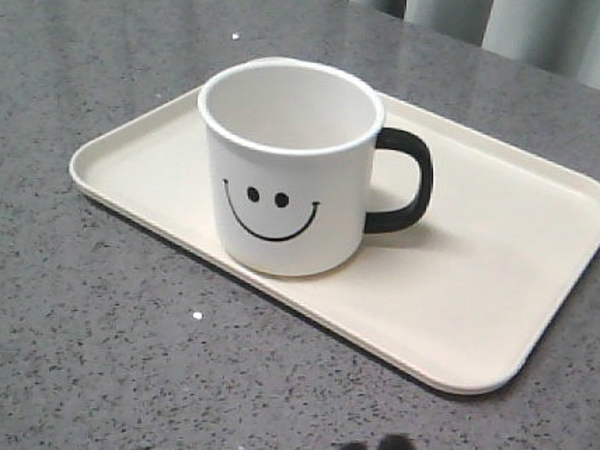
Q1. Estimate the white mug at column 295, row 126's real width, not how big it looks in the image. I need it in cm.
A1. 11 centimeters

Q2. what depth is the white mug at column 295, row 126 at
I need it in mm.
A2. 406 millimeters

